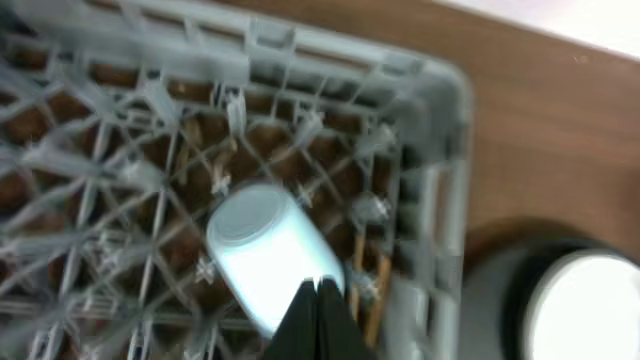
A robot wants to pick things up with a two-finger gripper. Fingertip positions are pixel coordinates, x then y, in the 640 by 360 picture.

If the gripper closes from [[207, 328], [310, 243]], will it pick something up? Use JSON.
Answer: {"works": false, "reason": "finger_hits_object"}

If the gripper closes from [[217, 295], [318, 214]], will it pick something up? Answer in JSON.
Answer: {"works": true}

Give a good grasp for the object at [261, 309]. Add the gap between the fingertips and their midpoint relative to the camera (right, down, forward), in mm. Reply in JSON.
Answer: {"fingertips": [[212, 293], [318, 211]], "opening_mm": 87, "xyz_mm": [-35, 47, 219]}

